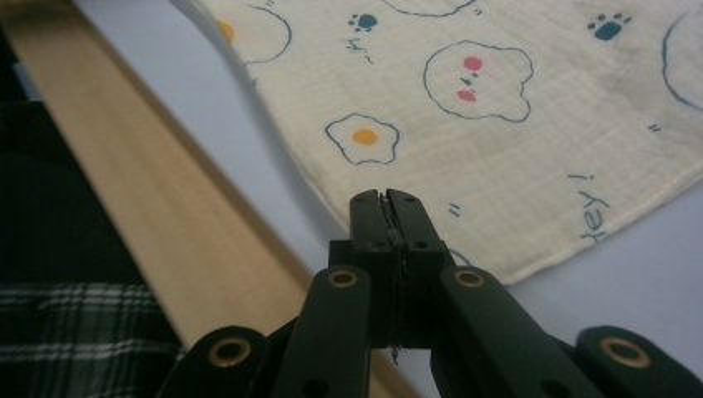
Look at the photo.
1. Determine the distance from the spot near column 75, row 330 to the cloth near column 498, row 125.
Close to 0.263 metres.
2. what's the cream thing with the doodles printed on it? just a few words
a piece of cloth
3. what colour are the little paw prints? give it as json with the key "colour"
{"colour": "dark blue"}
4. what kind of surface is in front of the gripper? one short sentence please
it's a smooth, pale white surface with a light wooden edge along the left.
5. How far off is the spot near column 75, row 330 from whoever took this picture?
The depth is 0.207 metres.
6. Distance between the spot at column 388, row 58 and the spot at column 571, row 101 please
roughly 0.104 metres
